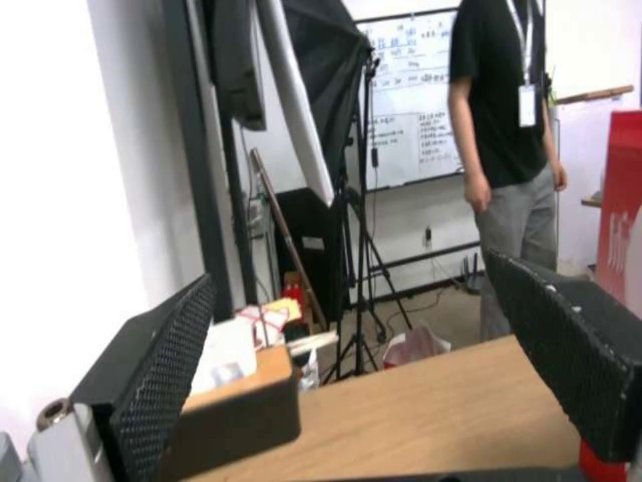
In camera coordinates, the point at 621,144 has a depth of 272 millimeters.
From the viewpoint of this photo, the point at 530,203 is 1335 millimeters away.
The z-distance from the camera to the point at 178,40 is 546 millimeters.
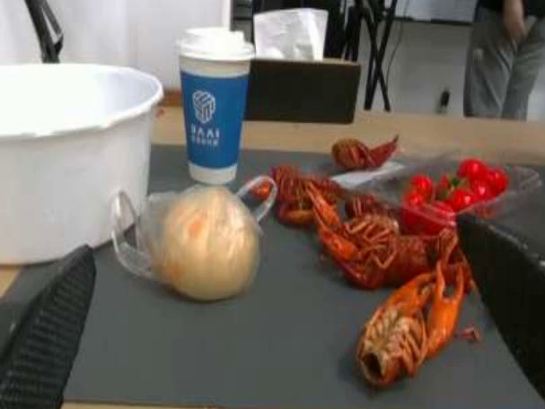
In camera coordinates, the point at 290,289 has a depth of 344 millimeters.
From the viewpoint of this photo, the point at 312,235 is 419 millimeters away.
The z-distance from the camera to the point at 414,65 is 2911 millimeters.
